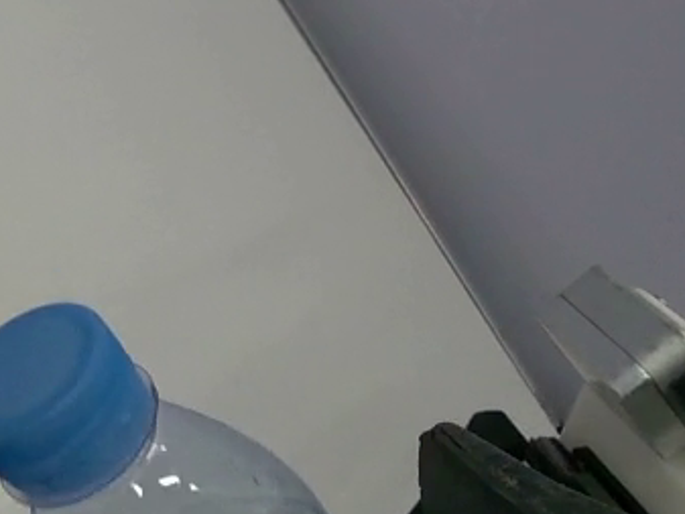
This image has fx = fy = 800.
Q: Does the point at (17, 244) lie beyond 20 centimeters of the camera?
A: yes
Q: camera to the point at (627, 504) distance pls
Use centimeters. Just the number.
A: 23.9
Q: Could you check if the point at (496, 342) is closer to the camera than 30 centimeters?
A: no
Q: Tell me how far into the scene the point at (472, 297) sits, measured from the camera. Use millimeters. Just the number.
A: 784
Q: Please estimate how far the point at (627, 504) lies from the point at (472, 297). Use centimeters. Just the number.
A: 54.7
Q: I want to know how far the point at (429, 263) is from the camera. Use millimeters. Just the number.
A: 746
